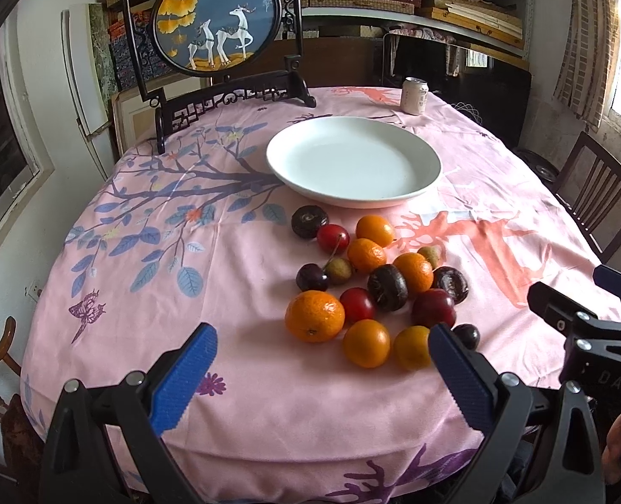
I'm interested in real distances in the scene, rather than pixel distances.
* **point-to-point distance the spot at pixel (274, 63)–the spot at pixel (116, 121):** 953 millimetres.
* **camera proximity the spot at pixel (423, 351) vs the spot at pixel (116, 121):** The spot at pixel (423, 351).
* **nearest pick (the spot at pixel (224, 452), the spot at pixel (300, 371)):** The spot at pixel (224, 452).
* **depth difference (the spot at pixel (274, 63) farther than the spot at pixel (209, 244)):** 738 millimetres.
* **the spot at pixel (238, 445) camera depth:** 139 millimetres.
